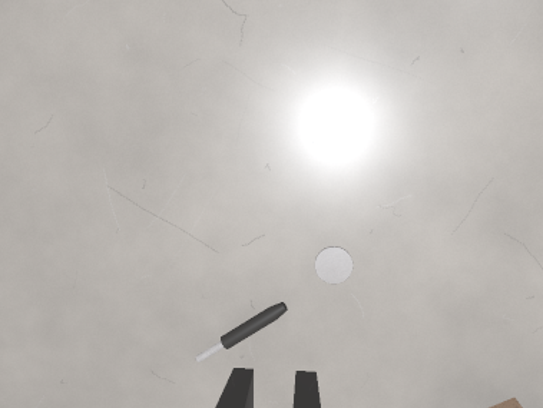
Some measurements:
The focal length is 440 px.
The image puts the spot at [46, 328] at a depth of 25 centimeters.
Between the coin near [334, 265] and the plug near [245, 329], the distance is 6 centimeters.
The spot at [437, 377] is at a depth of 22 centimeters.
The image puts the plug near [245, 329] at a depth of 23 centimeters.
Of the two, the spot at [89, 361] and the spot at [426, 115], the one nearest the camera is the spot at [426, 115].
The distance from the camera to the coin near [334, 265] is 22 centimeters.
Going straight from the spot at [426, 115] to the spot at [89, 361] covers 22 centimeters.
